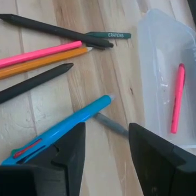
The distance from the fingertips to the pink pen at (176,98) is 233 mm.
